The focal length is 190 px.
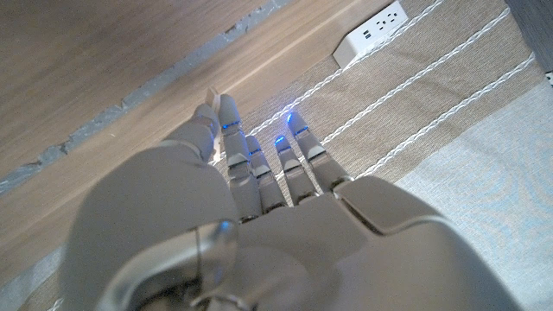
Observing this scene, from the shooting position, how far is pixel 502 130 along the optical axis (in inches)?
17.22

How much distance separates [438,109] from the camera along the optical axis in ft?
1.453

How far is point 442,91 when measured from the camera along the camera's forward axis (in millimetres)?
443

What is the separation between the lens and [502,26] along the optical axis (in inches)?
17.40

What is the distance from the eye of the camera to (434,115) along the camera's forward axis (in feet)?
1.451
